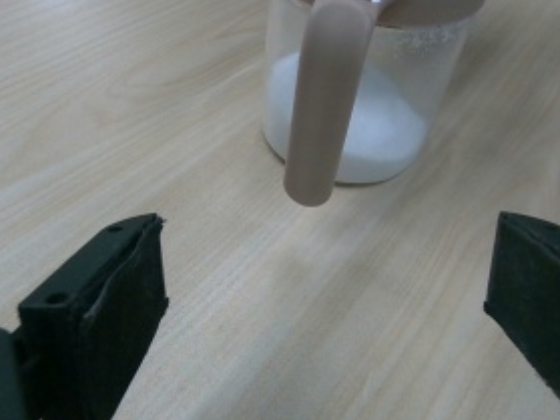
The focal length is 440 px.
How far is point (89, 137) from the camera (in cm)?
19.9
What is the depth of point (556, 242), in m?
0.078
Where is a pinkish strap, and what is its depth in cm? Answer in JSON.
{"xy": [324, 105], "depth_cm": 12.7}
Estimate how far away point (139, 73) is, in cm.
23.7
